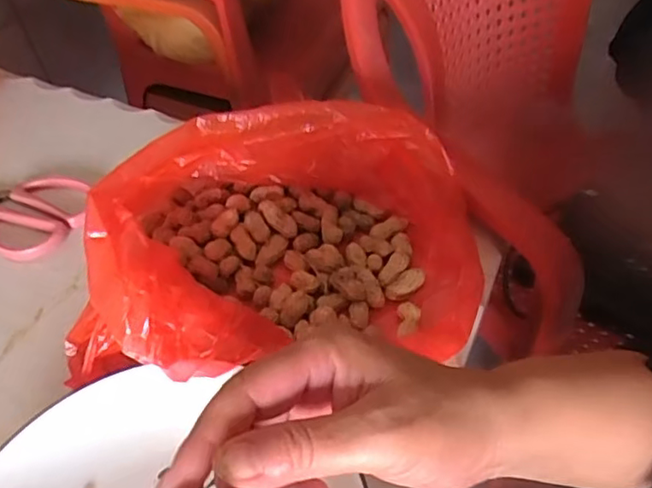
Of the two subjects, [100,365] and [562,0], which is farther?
[562,0]

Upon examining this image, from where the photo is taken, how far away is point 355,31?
48.2 cm

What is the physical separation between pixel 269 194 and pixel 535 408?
0.865ft

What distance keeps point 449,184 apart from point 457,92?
293mm

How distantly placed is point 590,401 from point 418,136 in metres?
0.229

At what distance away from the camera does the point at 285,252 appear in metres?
0.420

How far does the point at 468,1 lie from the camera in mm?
617

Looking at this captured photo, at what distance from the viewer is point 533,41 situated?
686 millimetres

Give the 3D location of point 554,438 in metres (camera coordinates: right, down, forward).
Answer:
(0.094, 0.081, 0.237)

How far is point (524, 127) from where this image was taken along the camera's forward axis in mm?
725

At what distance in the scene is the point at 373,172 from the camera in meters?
0.420

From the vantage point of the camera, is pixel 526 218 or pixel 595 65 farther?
pixel 595 65

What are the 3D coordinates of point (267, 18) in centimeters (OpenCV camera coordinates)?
(-8.9, -34.7, 90.7)

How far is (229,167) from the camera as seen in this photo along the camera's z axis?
15.29 inches

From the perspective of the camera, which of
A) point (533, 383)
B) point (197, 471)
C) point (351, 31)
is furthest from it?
point (351, 31)

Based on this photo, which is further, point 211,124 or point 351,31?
point 351,31

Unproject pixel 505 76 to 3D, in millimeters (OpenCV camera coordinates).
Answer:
(215, -202, 691)

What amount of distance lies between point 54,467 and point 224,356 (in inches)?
4.10

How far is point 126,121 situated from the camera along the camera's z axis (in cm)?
55.0

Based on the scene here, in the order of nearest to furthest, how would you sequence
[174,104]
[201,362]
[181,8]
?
[201,362]
[181,8]
[174,104]

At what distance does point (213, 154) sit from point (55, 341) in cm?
16.0

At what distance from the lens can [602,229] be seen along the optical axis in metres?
0.642

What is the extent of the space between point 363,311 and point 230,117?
149mm
